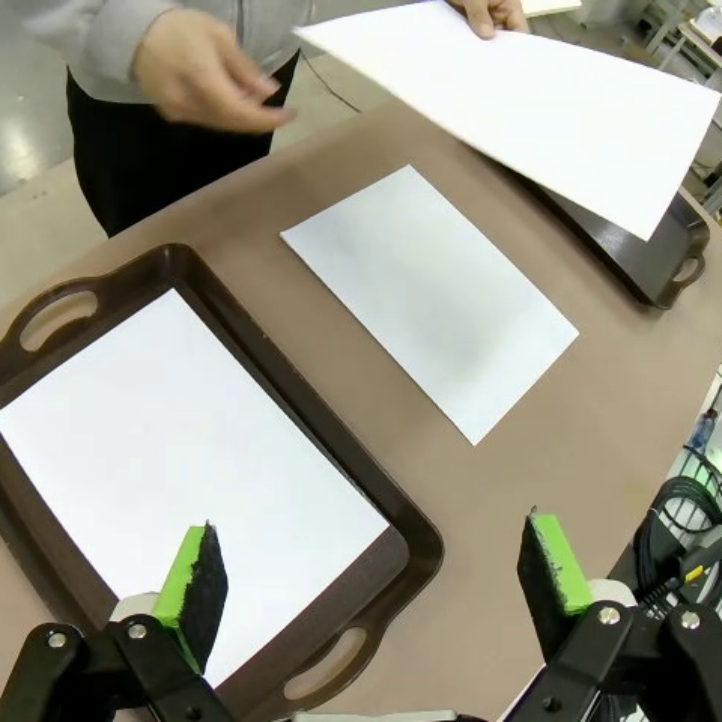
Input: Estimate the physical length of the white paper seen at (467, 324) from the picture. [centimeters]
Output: Approximately 29.6 centimeters.
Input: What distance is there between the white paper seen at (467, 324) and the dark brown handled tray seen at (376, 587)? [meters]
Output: Straight line: 0.291 meters.
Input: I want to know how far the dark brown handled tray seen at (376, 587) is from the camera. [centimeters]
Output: Maybe 43.9 centimeters.
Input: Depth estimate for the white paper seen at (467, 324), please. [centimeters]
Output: Roughly 57.4 centimeters.
